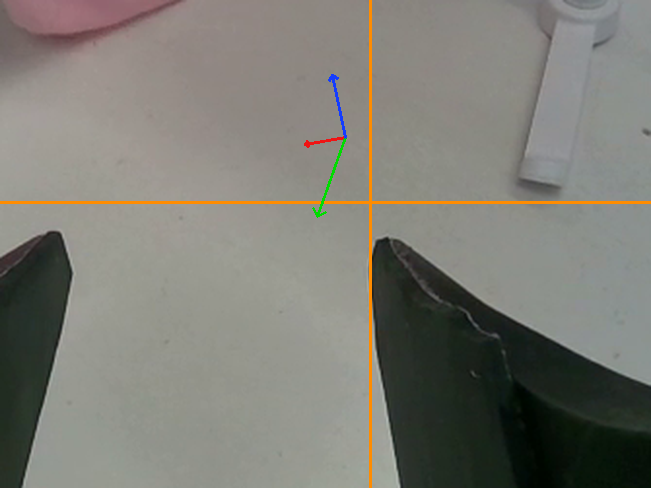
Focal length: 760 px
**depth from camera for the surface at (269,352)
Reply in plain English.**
Looks like 46.2 centimeters.

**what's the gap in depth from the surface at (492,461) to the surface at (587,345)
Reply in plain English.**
Looks like 38.7 centimeters.

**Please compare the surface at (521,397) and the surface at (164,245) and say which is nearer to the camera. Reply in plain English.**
The surface at (521,397), I think.

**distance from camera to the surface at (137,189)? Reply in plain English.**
Roughly 51.9 centimeters.

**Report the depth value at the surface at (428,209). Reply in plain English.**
Approximately 51.9 centimeters.

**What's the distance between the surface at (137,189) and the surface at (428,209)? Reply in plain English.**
Estimated: 19.9 centimeters.

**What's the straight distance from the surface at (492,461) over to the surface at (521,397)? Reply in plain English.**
It comes to 1.0 centimeters.

